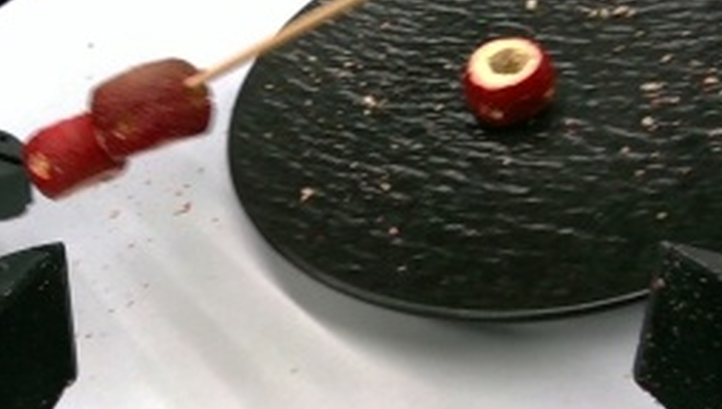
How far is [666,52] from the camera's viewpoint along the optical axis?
0.742 ft

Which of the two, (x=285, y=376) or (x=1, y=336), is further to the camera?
(x=285, y=376)

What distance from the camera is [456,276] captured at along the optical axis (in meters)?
0.180

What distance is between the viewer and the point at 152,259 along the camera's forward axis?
0.242m

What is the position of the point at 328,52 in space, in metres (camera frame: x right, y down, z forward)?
(-0.015, -0.067, 0.274)

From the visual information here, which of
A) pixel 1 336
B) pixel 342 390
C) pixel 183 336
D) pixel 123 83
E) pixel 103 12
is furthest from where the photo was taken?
pixel 103 12

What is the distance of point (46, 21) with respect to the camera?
1.393 feet

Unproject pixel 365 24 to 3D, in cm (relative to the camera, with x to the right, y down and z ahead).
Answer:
(0.1, -8.1, 28.1)

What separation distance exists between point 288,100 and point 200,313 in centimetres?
9.5

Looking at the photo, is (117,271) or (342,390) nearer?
(342,390)

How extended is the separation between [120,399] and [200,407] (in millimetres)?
32

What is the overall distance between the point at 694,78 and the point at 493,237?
89 millimetres

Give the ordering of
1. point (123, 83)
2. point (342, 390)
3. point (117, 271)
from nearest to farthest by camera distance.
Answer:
point (123, 83)
point (342, 390)
point (117, 271)

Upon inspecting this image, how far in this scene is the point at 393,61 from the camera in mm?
266

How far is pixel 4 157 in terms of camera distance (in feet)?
0.574

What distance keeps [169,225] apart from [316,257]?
89mm

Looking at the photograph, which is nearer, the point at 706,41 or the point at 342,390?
the point at 342,390

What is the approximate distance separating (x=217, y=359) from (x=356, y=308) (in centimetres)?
5.0

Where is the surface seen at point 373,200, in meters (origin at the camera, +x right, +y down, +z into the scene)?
(0.004, -0.001, 0.215)

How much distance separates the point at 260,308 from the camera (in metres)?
0.214

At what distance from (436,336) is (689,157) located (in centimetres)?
9.2

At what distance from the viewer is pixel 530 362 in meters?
0.179

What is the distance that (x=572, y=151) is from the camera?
210 mm
